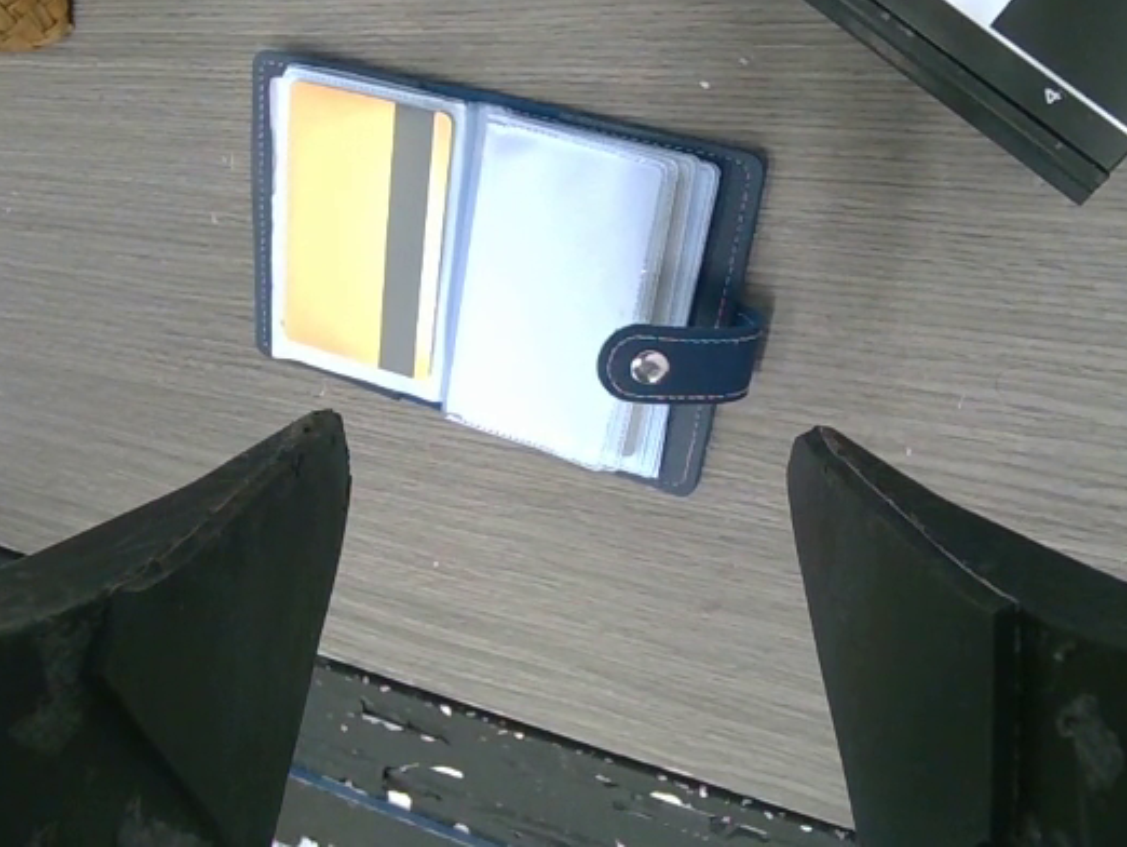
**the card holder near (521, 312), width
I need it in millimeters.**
Looks like 99 mm.

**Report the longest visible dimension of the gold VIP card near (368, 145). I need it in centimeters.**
close to 8.6 cm

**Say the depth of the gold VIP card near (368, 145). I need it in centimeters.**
Approximately 27.6 cm.

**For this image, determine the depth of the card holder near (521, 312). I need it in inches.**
It's roughly 10.8 in from the lens.

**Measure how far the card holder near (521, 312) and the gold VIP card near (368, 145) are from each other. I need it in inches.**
About 2.6 in apart.

